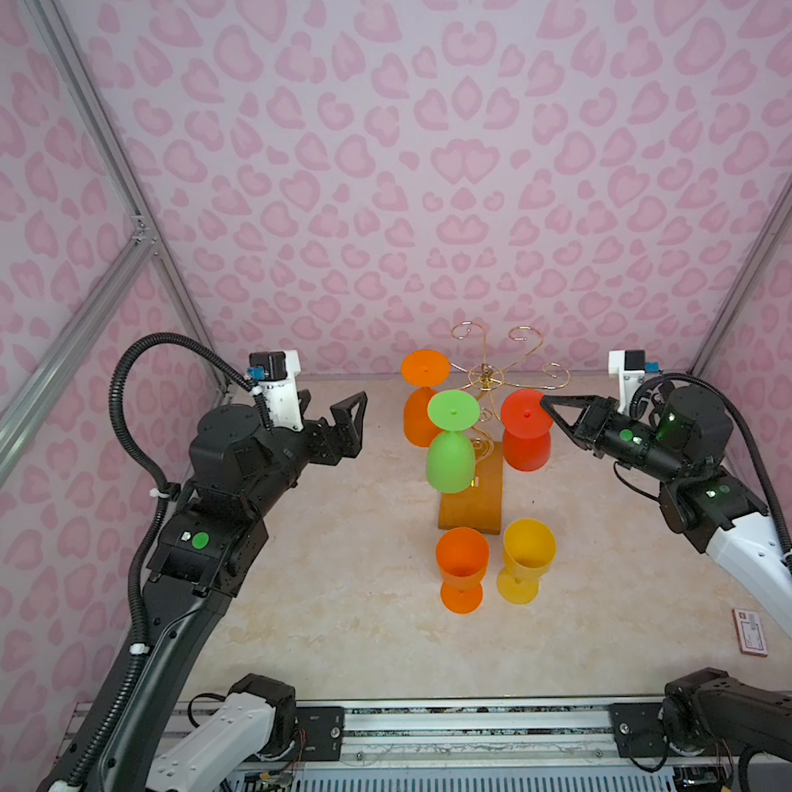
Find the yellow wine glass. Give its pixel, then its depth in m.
(528, 549), 0.835 m
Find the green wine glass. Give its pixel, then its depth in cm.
(452, 455), 76.2 cm
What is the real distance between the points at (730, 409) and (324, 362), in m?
0.89
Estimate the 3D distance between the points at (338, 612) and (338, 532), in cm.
15.5
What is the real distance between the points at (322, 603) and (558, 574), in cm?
43.0
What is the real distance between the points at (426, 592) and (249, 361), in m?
0.55
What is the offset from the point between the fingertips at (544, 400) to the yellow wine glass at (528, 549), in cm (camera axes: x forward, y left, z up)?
13.1, -0.3, -24.5
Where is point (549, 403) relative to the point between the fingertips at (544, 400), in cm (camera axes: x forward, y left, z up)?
-0.8, -0.6, -0.4
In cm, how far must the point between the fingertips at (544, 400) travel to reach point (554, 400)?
1.7
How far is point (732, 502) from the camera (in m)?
0.54
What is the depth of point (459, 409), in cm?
71.1
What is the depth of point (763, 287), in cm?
102.7
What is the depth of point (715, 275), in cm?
106.2
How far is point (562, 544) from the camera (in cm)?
95.4
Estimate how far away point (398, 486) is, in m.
1.04
